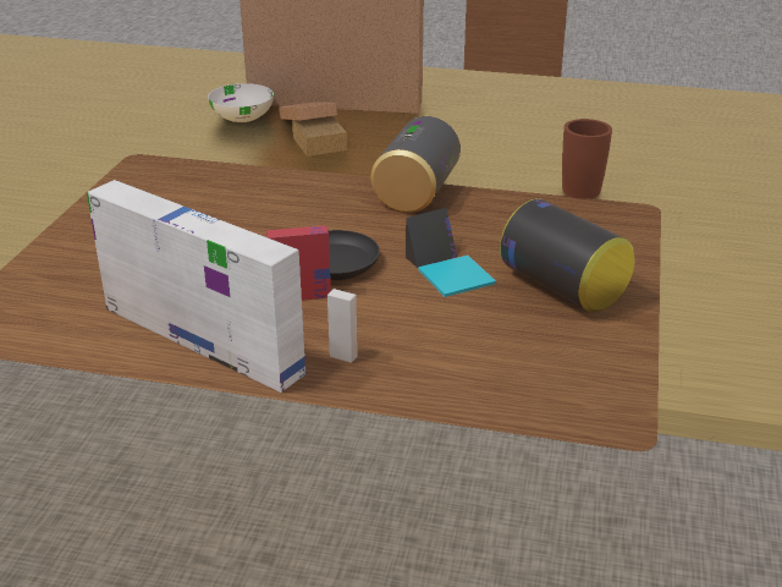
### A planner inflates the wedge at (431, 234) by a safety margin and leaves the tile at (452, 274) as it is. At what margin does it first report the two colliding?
About 4mm.

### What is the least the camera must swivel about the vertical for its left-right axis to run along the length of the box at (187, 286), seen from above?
About 36°.

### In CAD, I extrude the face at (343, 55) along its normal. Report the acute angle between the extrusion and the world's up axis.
About 90°.

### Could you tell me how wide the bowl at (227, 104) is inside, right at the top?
About 84mm.

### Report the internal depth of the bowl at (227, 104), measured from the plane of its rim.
About 26mm.

